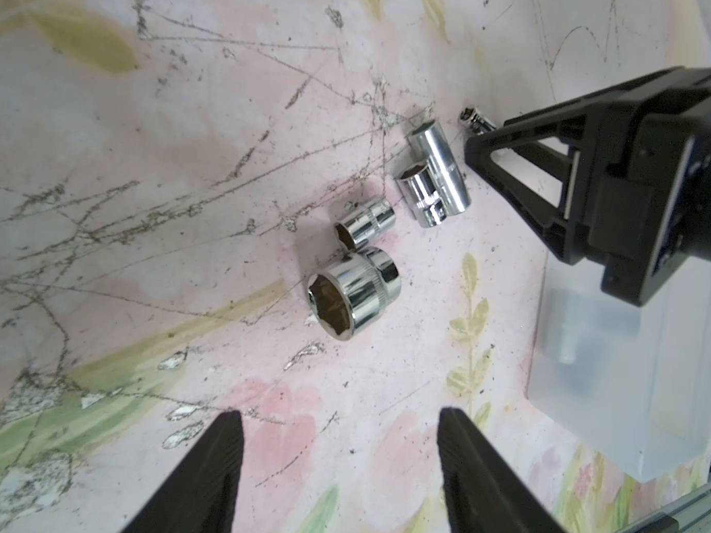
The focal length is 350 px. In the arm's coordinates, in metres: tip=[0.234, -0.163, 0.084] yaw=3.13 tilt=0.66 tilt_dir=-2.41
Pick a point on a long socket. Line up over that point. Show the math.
Long socket: pixel (438, 162)
Where the gripper would land: (263, 348)
Error right in the picture ≈ 0.085 m
Error up in the picture ≈ 0.081 m
Picture right, in the arm's axes = (cos(yaw), sin(yaw)) = (cos(3.13), sin(3.13)) = (-1.000, 0.012)
Picture up, in the arm's axes = (-sin(yaw), cos(yaw)) = (-0.012, -1.000)
Move = error right · picture right + error up · picture up = 0.085 · (-1.000, 0.012) + 0.081 · (-0.012, -1.000) = (-0.086, -0.080) m
Goal = tip + move = (0.234, -0.163) + (-0.086, -0.080) = (0.148, -0.243) m
Distance to move = √((-0.086)² + (-0.080)²) = 0.117 m
Lined up to begin with (within 0.02 m)? 0.117 ≥ 0.02, so no
